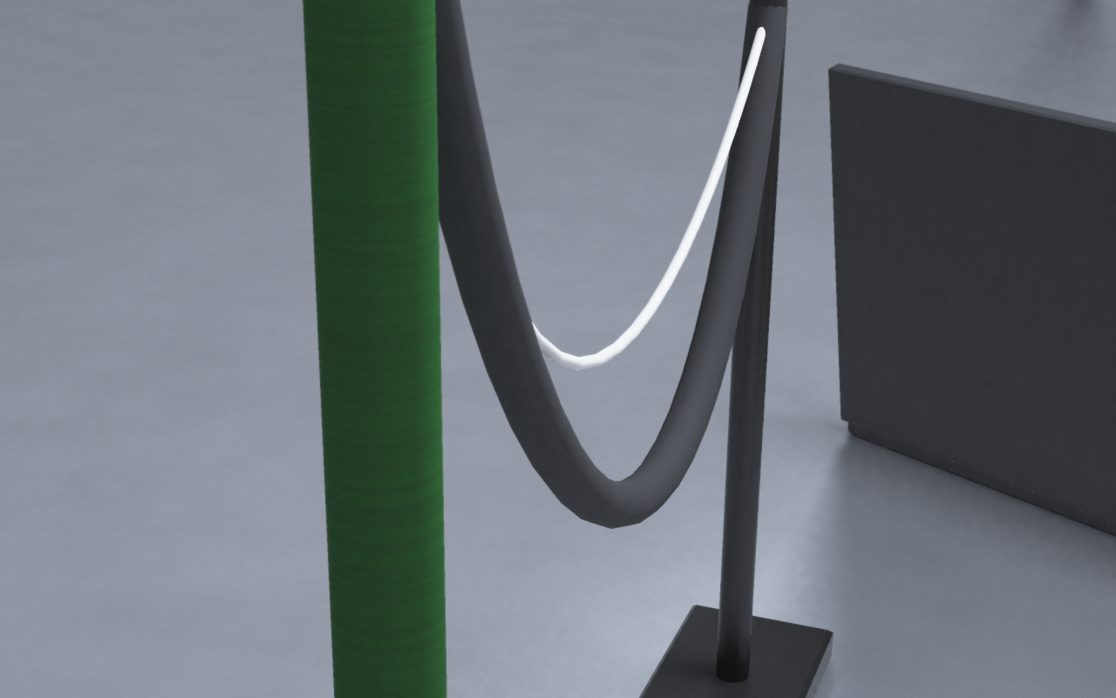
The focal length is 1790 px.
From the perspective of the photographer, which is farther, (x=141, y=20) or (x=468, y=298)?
(x=141, y=20)

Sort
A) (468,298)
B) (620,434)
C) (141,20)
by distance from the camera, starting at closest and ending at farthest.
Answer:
(468,298)
(620,434)
(141,20)

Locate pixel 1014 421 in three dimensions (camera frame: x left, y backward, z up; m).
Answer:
(-0.220, -0.860, -0.035)

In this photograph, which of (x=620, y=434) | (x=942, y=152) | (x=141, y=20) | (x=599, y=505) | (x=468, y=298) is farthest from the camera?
(x=141, y=20)

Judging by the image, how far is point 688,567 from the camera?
32.10 inches

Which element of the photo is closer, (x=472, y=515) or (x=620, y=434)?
(x=472, y=515)

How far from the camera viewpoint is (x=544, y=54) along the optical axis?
1.761m

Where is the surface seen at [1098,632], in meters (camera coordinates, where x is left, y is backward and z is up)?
(-0.232, -0.766, -0.121)

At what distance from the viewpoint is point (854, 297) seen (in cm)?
90.3

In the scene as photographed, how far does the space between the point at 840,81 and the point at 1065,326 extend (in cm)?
15.6

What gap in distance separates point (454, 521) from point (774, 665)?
0.661 ft

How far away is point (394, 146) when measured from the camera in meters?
0.318

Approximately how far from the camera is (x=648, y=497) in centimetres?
52.4

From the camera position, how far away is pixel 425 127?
1.054 ft

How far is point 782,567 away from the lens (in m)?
0.816

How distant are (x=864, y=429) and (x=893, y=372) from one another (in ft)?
0.150

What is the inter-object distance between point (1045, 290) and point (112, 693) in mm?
444

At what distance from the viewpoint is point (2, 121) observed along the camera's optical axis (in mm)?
1513

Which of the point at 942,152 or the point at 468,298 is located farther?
the point at 942,152

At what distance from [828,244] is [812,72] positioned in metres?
0.505

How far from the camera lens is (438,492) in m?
0.352

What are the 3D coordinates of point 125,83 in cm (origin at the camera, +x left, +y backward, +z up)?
(39.7, -163.9, 24.3)

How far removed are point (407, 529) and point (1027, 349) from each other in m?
0.550
